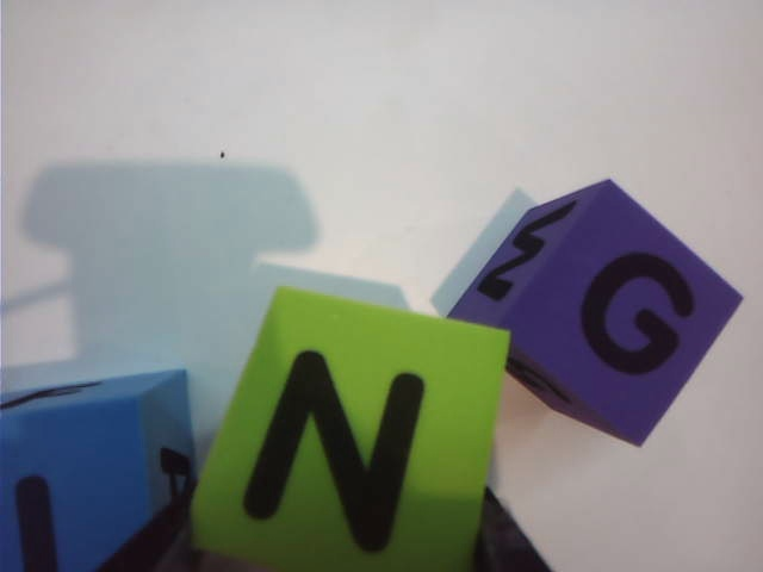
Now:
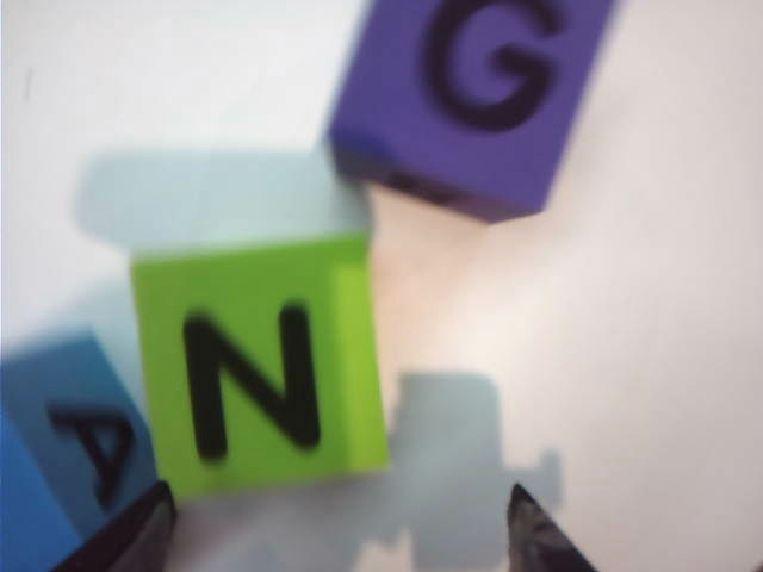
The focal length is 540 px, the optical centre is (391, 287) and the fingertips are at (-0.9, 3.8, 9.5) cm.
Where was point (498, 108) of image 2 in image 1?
[626, 354]
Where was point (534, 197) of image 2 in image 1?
[636, 432]
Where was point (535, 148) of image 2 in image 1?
[646, 396]
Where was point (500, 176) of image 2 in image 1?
[613, 407]
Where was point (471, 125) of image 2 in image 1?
[602, 358]
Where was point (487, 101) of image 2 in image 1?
[620, 346]
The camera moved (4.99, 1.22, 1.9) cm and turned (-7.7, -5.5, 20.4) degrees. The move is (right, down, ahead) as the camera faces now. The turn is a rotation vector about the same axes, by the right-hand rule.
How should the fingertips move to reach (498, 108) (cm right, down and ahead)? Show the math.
Same point in image 1: (626, 354)
Lens distortion: small
Corrected for the turn = (626, 354) rotated by (7.7, 5.5, -20.4) degrees = (687, 184)
Parallax in x = 687 - 498 = 189 px
Pixels from centre = 687 - 391 = 296 px
Depth = (focal length * move right - pixels from centre * move ahead) / parallax = (540 * 4.99 - 296 * 1.9) / 189 = (2694.6 - 562.4) / 189 = 2132.2 / 189 = 11.3 cm
Right of the camera = (x - centre x) * depth / focal length = (498 - 391) * 11.3 / 540 = 2.2 cm
Down from the camera = (y - centre y) * depth / focal length = (108 - 287) * 11.3 / 540 = -3.7 cm
From the fingertips = (right, down, depth) - fingertips = (2.2, -3.7, 11.3) - (-0.9, 3.8, 9.5) = (3.1, -7.5, 1.8) cm
Would the fingertips close on that exact spot? no
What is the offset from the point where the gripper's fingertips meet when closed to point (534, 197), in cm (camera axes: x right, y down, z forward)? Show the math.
Same point in image 1: (636, 432)
Lens distortion: small
Corrected for the turn = (636, 432) rotated by (7.7, 5.5, -20.4) degrees = (720, 257)
Parallax in x = 720 - 534 = 186 px
Pixels from centre = 720 - 391 = 329 px
Depth = (focal length * move right - pixels from centre * move ahead) / parallax = (540 * 4.99 - 329 * 1.9) / 186 = (2694.6 - 625.1) / 186 = 2069.5 / 186 = 11.1 cm
Right of the camera = (x - centre x) * depth / focal length = (534 - 391) * 11.1 / 540 = 2.9 cm
Down from the camera = (y - centre y) * depth / focal length = (197 - 287) * 11.1 / 540 = -1.9 cm
From the fingertips = (right, down, depth) - fingertips = (2.9, -1.9, 11.1) - (-0.9, 3.8, 9.5) = (3.8, -5.7, 1.6) cm
Would the fingertips close on that exact spot? no
